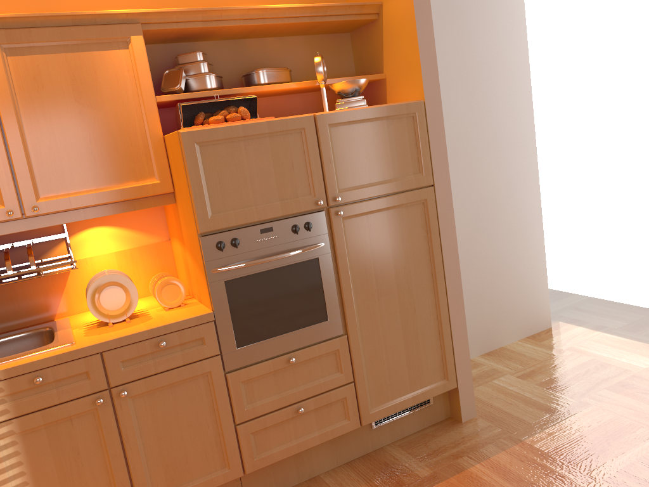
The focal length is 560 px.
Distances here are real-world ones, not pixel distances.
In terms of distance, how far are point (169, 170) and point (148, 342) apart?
74 centimetres

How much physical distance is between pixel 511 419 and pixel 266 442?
1.33m

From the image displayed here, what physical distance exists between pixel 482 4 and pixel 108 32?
7.78ft

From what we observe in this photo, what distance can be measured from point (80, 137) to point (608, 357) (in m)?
3.23

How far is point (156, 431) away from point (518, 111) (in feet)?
9.82

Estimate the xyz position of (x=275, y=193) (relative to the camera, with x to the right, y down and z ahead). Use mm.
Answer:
(-211, -216, 2411)

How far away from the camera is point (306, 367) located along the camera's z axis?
255 centimetres

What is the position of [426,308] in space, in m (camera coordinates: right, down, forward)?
(0.51, 0.33, 2.84)

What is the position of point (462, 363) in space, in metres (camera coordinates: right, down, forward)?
(0.73, 0.63, 2.97)

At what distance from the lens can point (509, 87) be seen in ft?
12.3

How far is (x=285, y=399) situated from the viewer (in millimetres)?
2509

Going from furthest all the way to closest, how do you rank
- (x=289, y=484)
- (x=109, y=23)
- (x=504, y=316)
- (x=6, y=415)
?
1. (x=504, y=316)
2. (x=289, y=484)
3. (x=109, y=23)
4. (x=6, y=415)

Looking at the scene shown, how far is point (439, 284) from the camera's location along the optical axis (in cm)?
285

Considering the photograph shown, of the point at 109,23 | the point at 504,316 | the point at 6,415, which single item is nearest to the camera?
the point at 6,415

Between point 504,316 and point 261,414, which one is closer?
point 261,414

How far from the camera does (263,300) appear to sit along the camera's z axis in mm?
2426

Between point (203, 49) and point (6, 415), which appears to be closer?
point (6, 415)

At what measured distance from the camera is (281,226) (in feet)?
7.97

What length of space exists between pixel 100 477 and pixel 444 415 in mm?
1758

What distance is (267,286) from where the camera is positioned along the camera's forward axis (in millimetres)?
2427

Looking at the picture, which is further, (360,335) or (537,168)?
(537,168)

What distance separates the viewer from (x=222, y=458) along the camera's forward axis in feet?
7.90

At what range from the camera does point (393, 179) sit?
268cm
